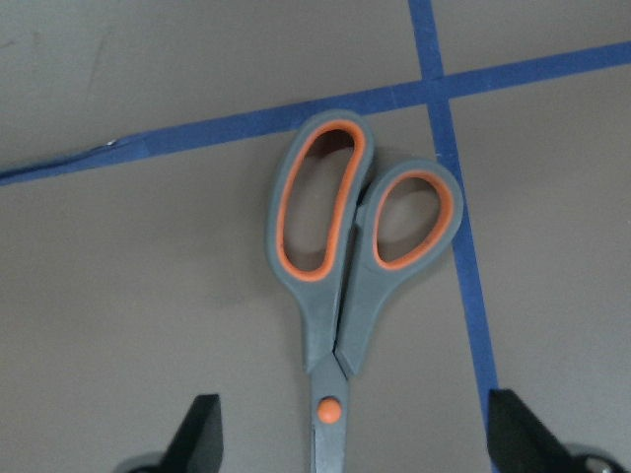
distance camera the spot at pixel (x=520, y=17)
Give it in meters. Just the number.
0.199
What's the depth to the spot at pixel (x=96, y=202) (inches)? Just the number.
7.0
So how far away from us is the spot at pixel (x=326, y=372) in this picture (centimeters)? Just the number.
18.7
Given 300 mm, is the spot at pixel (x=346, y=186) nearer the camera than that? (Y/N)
Y
